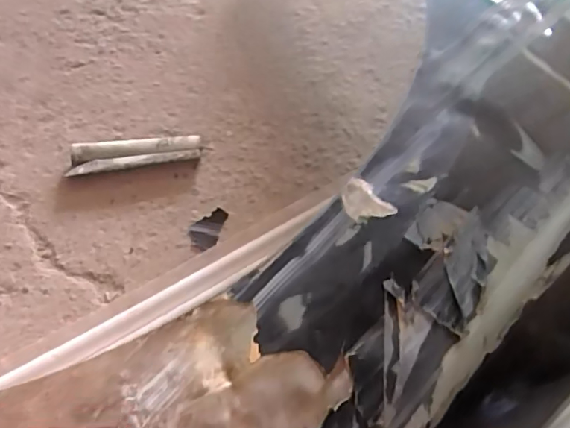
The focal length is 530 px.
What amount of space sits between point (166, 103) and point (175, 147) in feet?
0.27

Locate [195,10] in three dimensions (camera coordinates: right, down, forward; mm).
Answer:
(-125, -284, 743)

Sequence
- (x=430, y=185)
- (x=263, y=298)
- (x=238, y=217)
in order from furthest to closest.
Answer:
1. (x=238, y=217)
2. (x=430, y=185)
3. (x=263, y=298)

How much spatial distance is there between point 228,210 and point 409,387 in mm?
294

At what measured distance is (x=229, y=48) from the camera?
0.69 m

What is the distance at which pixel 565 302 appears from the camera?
551mm

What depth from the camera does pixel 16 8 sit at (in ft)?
2.32

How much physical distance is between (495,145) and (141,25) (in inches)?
19.81

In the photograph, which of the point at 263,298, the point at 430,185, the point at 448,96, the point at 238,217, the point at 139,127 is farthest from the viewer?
the point at 139,127

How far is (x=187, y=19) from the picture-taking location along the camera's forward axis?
726mm

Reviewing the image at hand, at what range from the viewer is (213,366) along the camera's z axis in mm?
312

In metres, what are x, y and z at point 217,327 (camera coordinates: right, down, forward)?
(-0.042, 0.070, 0.328)

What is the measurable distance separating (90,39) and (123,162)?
0.23 m

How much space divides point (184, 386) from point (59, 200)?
12.63 inches

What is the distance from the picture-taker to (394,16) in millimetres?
738

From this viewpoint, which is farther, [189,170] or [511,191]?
[189,170]

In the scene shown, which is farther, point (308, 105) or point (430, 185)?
point (308, 105)

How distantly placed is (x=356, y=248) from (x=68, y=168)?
353 mm

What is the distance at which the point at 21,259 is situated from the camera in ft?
1.66

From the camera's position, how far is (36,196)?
546 mm

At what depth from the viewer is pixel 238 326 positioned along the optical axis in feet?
1.08

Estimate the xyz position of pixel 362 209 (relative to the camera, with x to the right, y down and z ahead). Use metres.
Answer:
(0.053, -0.003, 0.368)

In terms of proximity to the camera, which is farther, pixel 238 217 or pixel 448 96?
pixel 238 217
